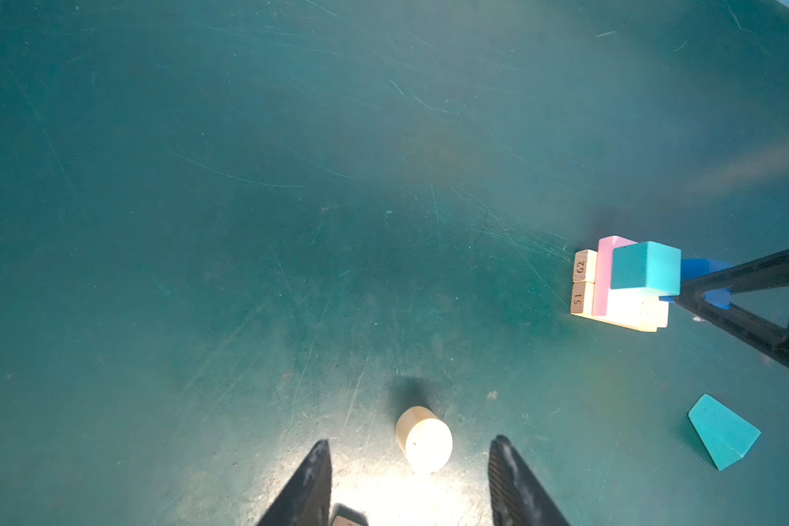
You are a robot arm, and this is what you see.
How far should you strafe to line up with the tan cylinder at 424,439? Tell me briefly. Close to 1.0 cm right.
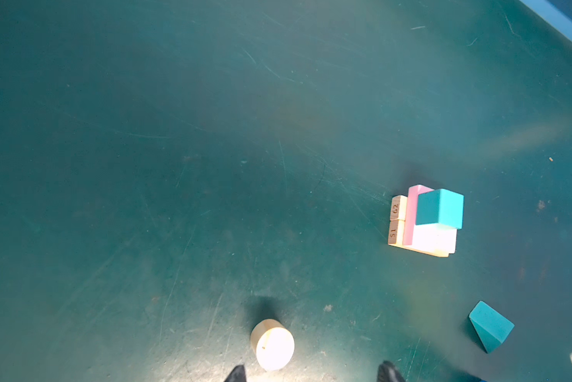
How far should you strafe to line up with the tan cylinder at 272,344? Tell me briefly. Close to 2.9 cm left.
